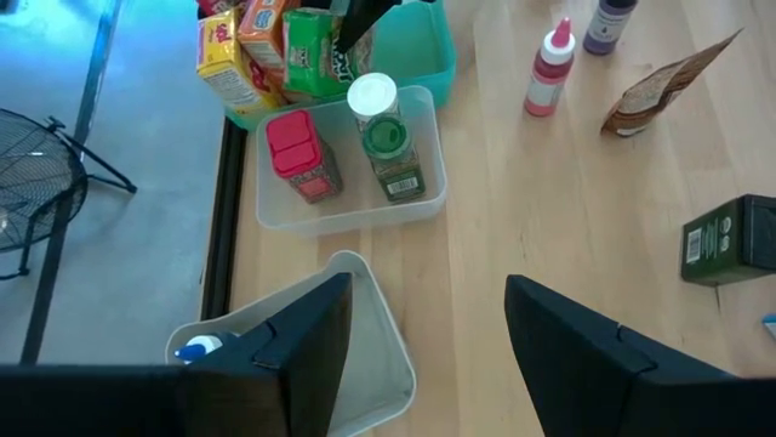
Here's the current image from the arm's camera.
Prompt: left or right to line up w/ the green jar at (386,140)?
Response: left

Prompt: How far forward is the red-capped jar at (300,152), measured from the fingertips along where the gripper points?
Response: about 27.6 centimetres

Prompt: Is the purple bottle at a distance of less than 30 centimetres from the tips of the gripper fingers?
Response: no

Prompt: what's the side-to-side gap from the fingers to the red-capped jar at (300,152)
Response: left 9.8 centimetres

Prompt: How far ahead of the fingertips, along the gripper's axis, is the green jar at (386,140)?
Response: about 24.2 centimetres

